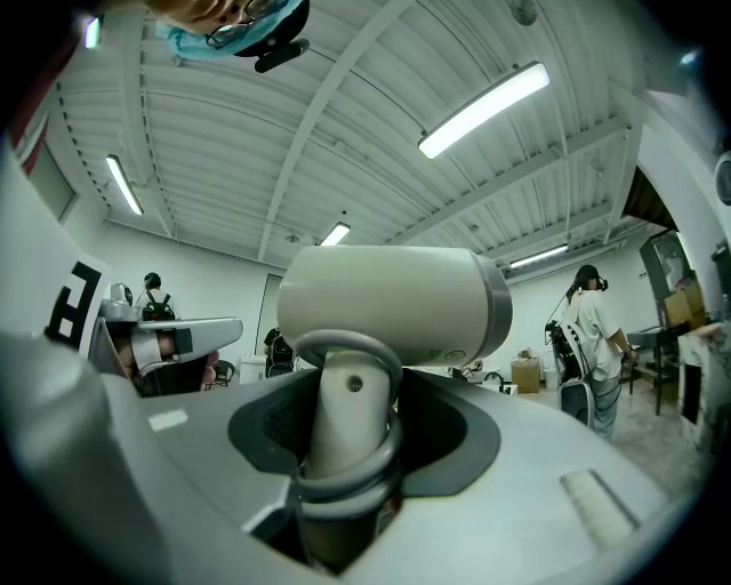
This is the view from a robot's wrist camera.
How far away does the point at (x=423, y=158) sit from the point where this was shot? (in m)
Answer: It's about 1.514 m away.
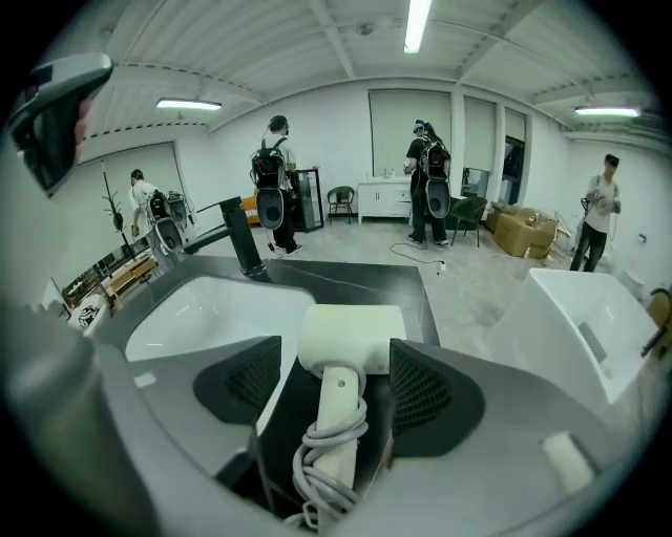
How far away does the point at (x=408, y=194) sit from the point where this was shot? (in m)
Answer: It's about 2.595 m away.
